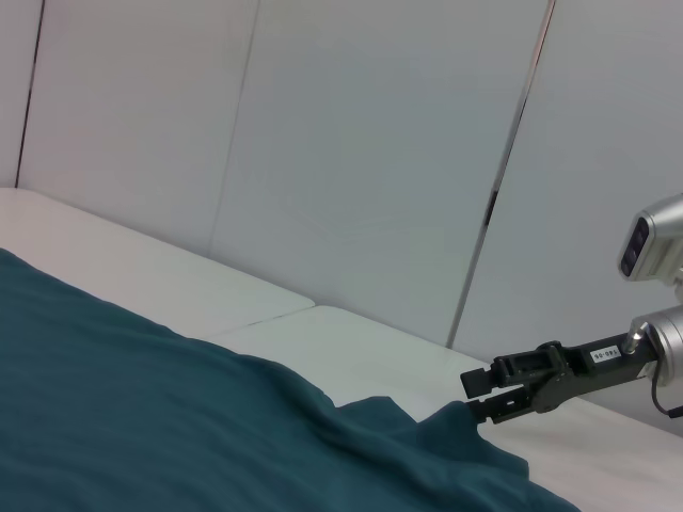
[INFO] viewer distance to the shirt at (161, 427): 17.7 inches.
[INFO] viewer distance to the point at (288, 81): 34.6 inches.
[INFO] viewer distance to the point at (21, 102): 41.6 inches.
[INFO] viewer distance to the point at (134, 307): 26.7 inches.
